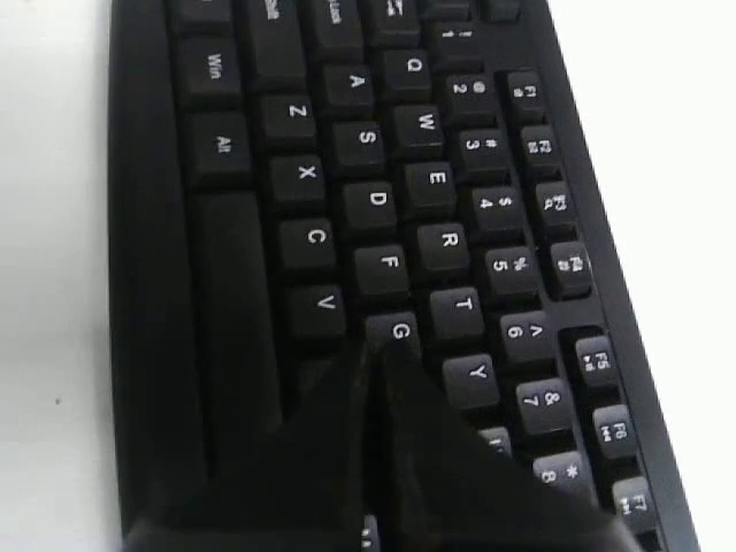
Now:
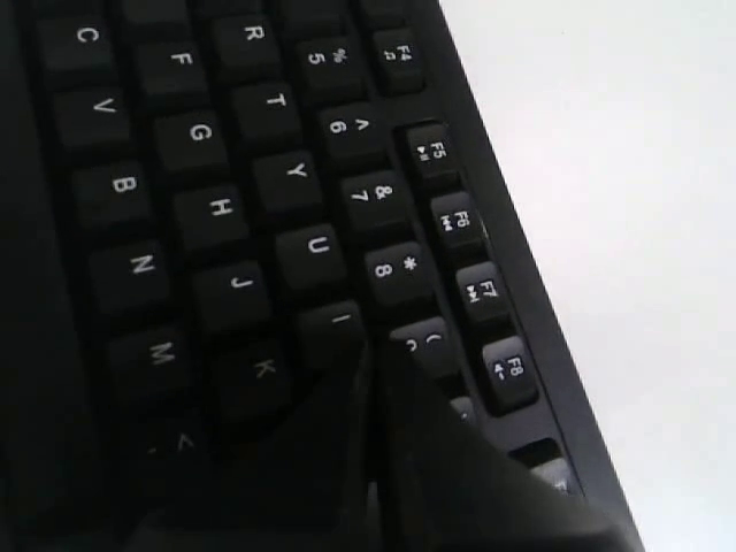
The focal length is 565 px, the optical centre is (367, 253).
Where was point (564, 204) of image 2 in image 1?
[695, 400]
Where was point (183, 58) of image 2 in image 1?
[390, 260]
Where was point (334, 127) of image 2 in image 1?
[511, 332]
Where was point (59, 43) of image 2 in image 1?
[294, 242]
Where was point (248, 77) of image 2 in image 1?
[441, 278]
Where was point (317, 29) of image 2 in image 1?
[501, 235]
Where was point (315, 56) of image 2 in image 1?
[499, 263]
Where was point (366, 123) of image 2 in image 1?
[538, 330]
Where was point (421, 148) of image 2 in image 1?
[585, 359]
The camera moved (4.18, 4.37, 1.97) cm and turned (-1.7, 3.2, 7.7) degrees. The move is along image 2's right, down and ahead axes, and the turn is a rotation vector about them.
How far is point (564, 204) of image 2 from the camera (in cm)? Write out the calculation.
In image 1: (695, 400)
Lens distortion: small
Corrected for the turn = (695, 400) rotated by (1.7, -3.2, -7.7) degrees = (667, 337)
Disparity in y = 337 − 204 = 133 px
Pixels from centre = 337 − 253 = 84 px
Depth = (focal length × move down − pixels from centre × move ahead) ÷ disparity = (565 × 4.37 − 84 × 1.97) ÷ 133 = (2469.05 − 165.48) ÷ 133 = 2303.57 ÷ 133 = 17.3 cm
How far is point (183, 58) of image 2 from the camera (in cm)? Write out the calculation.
In image 1: (390, 260)
Lens distortion: small
Corrected for the turn = (390, 260) rotated by (1.7, -3.2, -7.7) degrees = (358, 242)
Disparity in y = 242 − 58 = 184 px
Pixels from centre = 242 − 253 = -11 px
Depth = (focal length × move down − pixels from centre × move ahead) ÷ disparity = (565 × 4.37 − (-11) × 1.97) ÷ 184 = (2469.05 − (-21.67)) ÷ 184 = 2490.72 ÷ 184 = 13.5 cm
